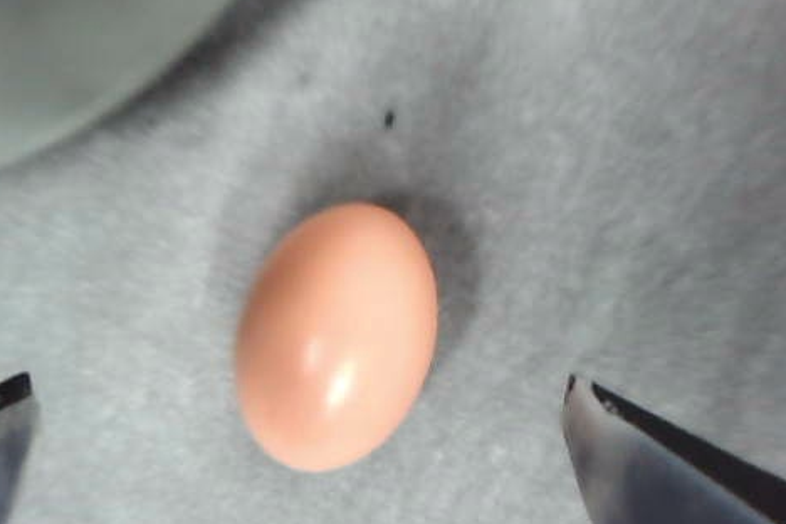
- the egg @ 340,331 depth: 15.9 cm
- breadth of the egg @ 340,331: 4.4 cm
